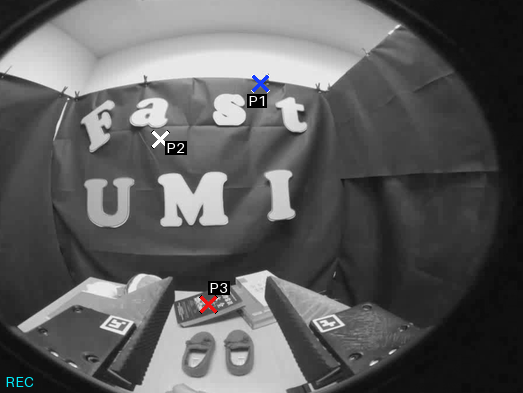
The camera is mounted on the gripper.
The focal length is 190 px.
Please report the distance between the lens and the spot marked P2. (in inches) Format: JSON {"estimate_in": 35.5}
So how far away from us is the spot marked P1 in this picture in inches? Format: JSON {"estimate_in": 43.3}
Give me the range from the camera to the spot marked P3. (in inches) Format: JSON {"estimate_in": 22.8}
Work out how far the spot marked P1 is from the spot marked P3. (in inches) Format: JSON {"estimate_in": 58.8}
